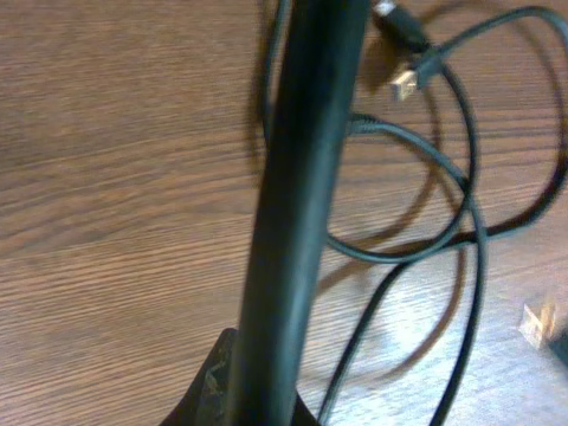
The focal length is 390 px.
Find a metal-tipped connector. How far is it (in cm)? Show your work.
Position in the image: (405, 82)
Edges: (392, 93), (416, 77)
Size in the image = √((416 - 392)² + (93 - 77)²) = 29 px
True size ≈ 1.7 cm
Depth = focal length · true size / size in the image = 390 · 1.7 / 29 = 22.9 cm
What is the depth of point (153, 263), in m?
0.177
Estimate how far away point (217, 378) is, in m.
0.068
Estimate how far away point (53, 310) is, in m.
0.164
